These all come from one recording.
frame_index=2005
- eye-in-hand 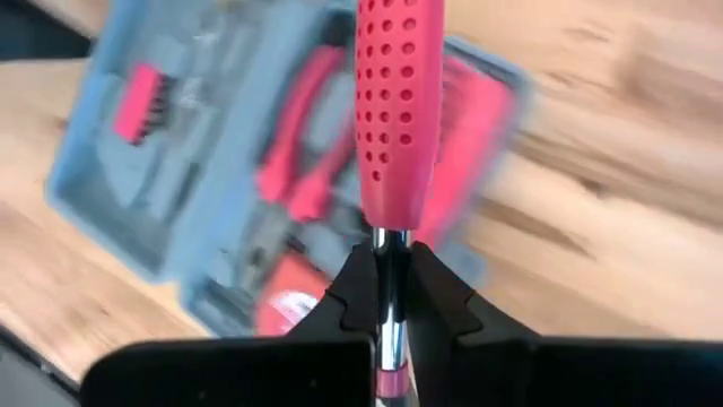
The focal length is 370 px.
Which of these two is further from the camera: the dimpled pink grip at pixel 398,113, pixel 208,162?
pixel 208,162

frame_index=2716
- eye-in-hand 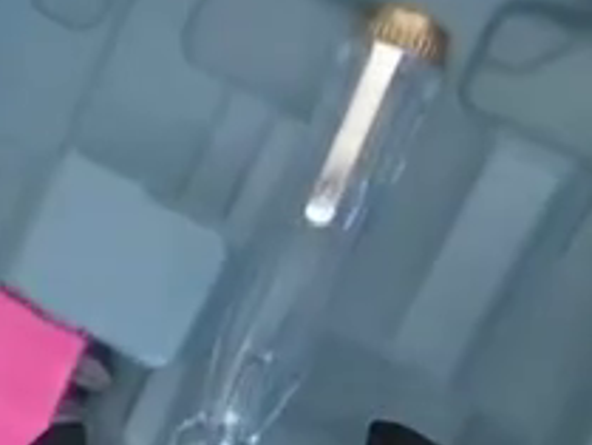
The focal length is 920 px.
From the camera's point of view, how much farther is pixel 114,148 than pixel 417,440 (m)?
0.034

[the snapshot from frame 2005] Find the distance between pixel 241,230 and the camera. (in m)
0.230

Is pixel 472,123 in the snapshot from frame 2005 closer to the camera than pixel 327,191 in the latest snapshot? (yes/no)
No.

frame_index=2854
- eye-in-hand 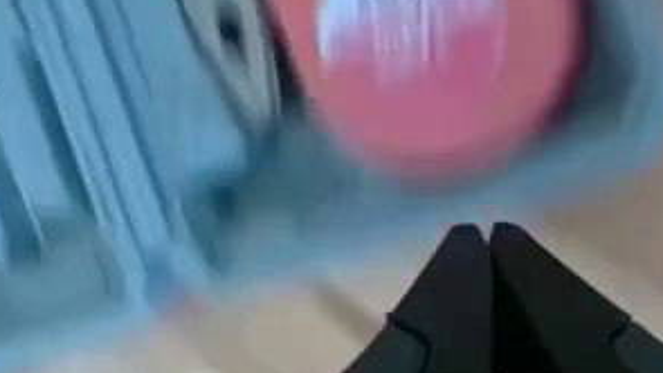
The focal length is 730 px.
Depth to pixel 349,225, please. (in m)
0.174

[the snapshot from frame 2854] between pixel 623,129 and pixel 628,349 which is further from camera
pixel 623,129

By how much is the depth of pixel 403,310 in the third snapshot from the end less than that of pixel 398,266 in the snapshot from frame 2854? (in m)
0.077

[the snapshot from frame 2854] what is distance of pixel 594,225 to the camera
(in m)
0.145

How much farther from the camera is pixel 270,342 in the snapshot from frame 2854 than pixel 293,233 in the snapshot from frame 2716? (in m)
0.061

